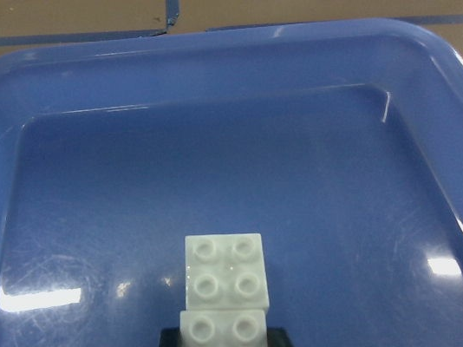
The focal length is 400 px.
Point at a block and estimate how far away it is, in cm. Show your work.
Location: (224, 264)
Endpoints: (186, 273), (264, 273)
Size in pixels = 264 - 186 = 78 px
Physical size ≈ 3.1 cm
Depth = focal length * physical size / size in pixels = 400 * 3.1 / 78 = 15.9 cm
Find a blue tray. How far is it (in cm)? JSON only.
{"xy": [316, 136], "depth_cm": 22.3}
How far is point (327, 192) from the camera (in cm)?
20.3
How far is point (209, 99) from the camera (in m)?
0.240
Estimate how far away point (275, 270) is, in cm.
18.1
